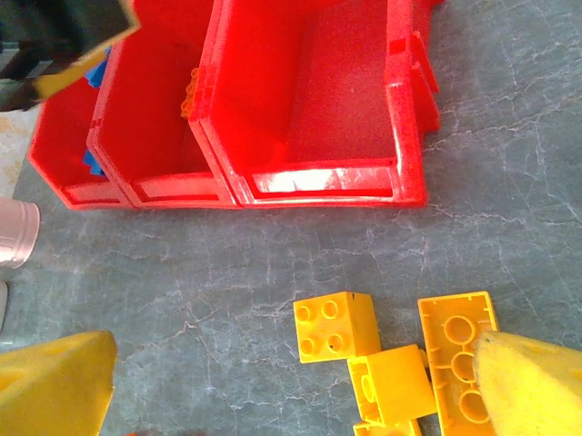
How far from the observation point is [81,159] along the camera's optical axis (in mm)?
373

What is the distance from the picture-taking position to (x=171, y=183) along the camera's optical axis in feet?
0.891

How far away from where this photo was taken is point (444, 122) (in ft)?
0.694

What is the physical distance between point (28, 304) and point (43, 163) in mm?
203

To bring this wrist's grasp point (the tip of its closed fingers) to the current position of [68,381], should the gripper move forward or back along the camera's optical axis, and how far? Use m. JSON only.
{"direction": "back", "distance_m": 0.019}

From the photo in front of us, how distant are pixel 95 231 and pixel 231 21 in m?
0.286

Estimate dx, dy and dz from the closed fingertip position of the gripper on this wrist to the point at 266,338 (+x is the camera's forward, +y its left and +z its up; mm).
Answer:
(149, 19, -49)

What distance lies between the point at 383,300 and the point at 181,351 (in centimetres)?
17.1

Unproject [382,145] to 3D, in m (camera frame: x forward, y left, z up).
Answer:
(0.226, -0.056, 0.044)

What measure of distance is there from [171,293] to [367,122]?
0.695 feet

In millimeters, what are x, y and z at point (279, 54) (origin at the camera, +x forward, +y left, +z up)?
(259, 11, 118)

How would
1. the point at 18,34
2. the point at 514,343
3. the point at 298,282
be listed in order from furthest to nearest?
1. the point at 298,282
2. the point at 18,34
3. the point at 514,343

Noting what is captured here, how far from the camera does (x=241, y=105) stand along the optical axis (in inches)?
8.84

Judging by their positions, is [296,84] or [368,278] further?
[296,84]

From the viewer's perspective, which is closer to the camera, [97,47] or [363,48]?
[97,47]

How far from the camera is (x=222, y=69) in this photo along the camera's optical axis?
0.211 meters

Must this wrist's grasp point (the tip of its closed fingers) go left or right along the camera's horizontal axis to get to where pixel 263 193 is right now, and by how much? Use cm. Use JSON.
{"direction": "left", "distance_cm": 2.0}

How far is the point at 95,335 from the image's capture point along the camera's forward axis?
8.5 cm

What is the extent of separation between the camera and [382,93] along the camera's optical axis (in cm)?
23.6

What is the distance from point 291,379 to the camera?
226 millimetres

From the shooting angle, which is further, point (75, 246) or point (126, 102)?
point (75, 246)

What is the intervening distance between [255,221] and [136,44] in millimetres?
181

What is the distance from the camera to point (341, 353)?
0.172 m

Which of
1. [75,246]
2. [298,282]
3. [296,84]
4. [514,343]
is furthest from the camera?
[75,246]

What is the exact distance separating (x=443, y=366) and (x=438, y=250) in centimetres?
6.1

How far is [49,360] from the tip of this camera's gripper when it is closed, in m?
0.055

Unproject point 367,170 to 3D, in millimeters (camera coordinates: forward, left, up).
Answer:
(182, -37, 23)
